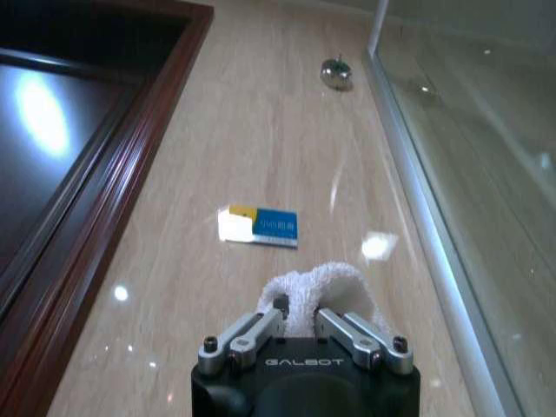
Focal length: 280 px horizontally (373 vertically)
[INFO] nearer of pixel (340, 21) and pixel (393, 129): Pixel (393, 129).
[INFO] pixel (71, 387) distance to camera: 12.3 inches.
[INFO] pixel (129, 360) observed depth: 13.1 inches.
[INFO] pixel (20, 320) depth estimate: 17.3 inches.
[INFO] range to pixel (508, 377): 12.8 inches.
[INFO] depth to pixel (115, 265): 16.0 inches.
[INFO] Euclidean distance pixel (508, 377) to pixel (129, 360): 17.4 inches.
